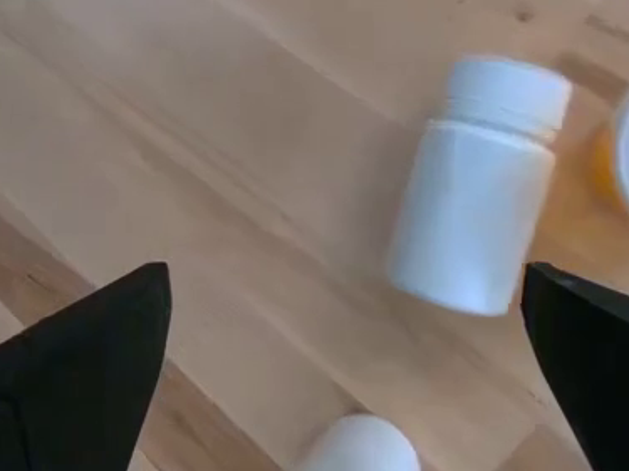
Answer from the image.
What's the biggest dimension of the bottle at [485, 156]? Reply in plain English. The physical length of the bottle at [485, 156] comes to roughly 2.8 inches.
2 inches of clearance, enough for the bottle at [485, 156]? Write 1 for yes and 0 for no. 1
